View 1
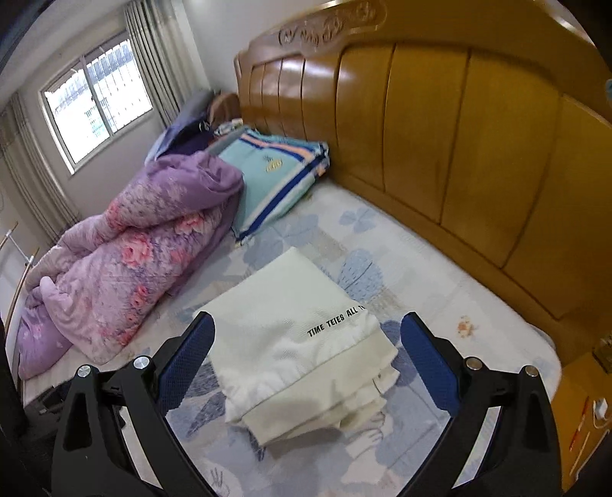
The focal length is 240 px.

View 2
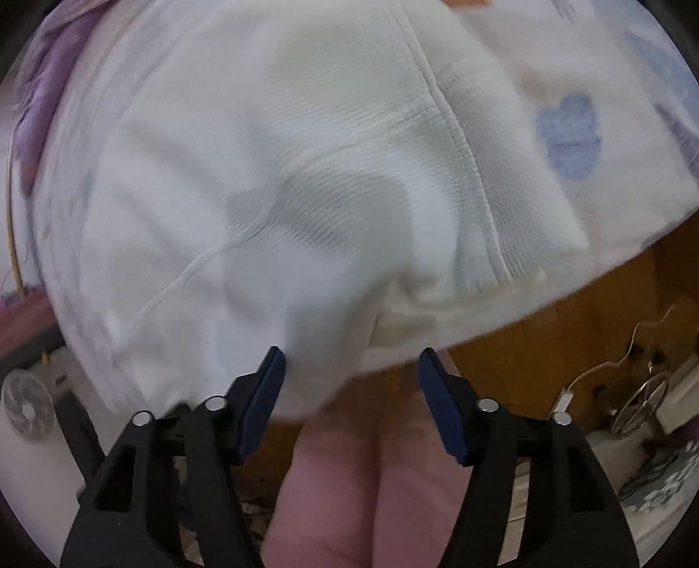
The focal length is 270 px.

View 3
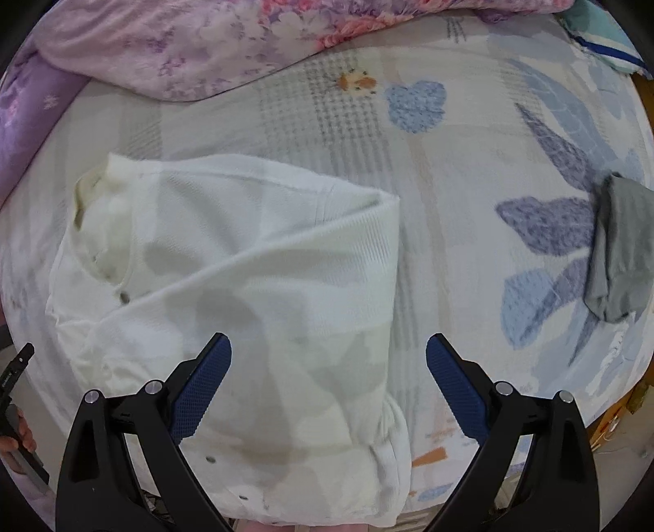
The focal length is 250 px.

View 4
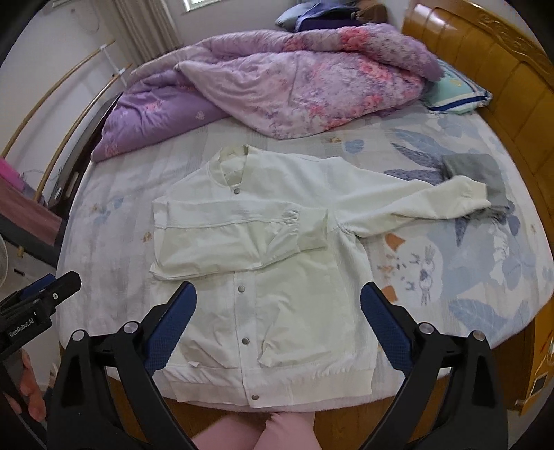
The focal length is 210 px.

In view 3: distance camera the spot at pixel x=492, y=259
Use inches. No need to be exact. Approx. 8 inches.
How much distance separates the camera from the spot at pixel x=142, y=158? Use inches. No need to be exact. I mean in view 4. Approx. 28 inches.
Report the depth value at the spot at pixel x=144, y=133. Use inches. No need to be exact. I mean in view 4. Approx. 28 inches.
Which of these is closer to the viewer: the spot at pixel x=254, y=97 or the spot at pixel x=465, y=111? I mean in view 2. The spot at pixel x=465, y=111.
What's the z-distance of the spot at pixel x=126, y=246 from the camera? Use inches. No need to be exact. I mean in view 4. Approx. 22 inches.
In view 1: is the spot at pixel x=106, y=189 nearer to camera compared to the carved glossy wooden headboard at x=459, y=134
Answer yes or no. No.
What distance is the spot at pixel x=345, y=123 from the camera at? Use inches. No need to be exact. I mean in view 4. Approx. 25 inches.
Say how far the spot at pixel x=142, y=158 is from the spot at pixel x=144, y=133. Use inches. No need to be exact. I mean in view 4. Approx. 4 inches.
